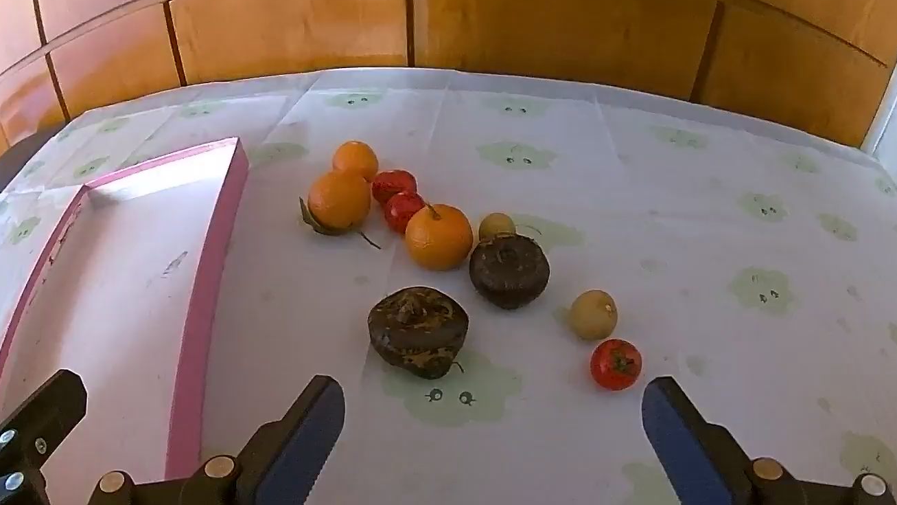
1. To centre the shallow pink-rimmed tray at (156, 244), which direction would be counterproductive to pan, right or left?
right
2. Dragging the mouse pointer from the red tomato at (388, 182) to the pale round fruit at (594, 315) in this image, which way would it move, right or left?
right
